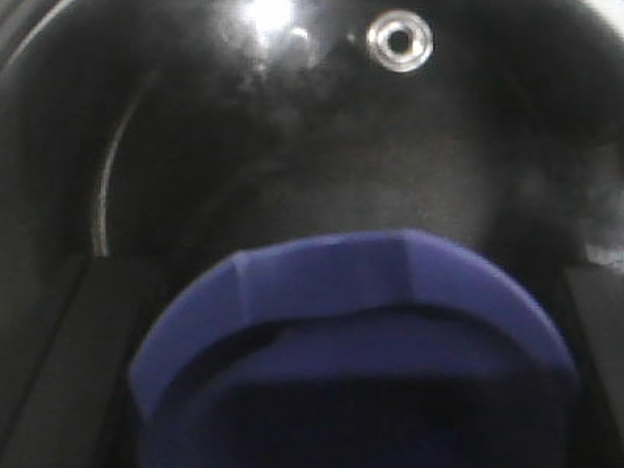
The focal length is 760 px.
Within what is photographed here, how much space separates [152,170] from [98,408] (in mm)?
140

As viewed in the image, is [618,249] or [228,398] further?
[618,249]

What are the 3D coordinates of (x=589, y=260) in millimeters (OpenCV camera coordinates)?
(76, 7, 208)

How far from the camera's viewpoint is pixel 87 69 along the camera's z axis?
19.9 centimetres

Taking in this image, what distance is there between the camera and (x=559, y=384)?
9.4cm

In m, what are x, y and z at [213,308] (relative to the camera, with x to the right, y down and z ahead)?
(-0.012, 0.009, 0.093)

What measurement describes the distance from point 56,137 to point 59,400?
13.1 cm

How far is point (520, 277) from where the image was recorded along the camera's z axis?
21.8cm

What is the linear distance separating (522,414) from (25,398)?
5.6 cm

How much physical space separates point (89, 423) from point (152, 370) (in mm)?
12

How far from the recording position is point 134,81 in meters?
0.206

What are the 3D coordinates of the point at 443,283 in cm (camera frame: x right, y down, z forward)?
(1.6, 0.6, 9.2)

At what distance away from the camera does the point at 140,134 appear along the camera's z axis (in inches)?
8.41

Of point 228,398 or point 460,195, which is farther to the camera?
point 460,195

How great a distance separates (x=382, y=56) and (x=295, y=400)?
134 millimetres

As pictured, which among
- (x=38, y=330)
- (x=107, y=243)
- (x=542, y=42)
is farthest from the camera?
(x=107, y=243)

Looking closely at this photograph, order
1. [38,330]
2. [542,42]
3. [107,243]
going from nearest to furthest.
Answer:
[38,330] → [542,42] → [107,243]

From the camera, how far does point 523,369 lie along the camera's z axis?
9.3 centimetres

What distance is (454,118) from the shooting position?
215 millimetres

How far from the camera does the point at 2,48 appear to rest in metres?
0.184

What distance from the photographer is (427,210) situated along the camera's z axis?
0.743 feet

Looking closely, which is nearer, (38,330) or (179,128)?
(38,330)
